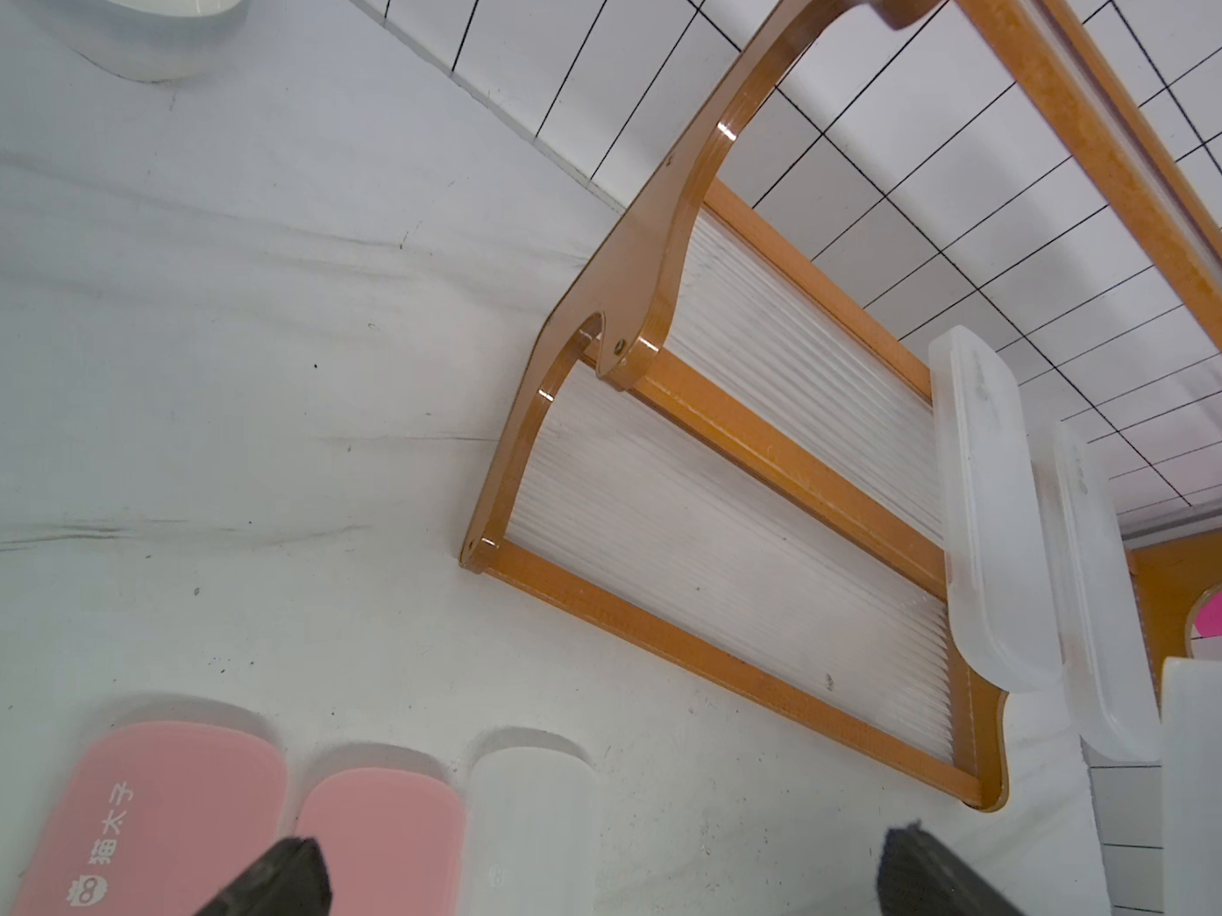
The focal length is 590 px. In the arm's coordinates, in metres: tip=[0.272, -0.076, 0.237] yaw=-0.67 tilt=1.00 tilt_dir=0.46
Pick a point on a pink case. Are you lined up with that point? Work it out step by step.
Pink case: pixel (167, 814)
Spot straight below the gripper: (318, 813)
Error right in the image ≈ -0.055 m
Error up in the image ≈ 0.001 m
Image right, in the arm's axes = (cos(yaw), sin(yaw)) = (cos(-0.67), sin(-0.67)) = (0.784, -0.621)
Image up, in the arm's axes = (-sin(yaw), cos(yaw)) = (0.621, 0.784)
Move = error right × image right + error up × image up = -0.055 × (0.784, -0.621) + 0.001 × (0.621, 0.784) = (-0.042, 0.035) m
Goal = tip + move = (0.272, -0.076) + (-0.042, 0.035) = (0.230, -0.041) m
Length of the move = √((-0.042)² + 0.035²) = 0.055 m
Lined up (within 0.02 m)? 0.055 ≥ 0.02, so no
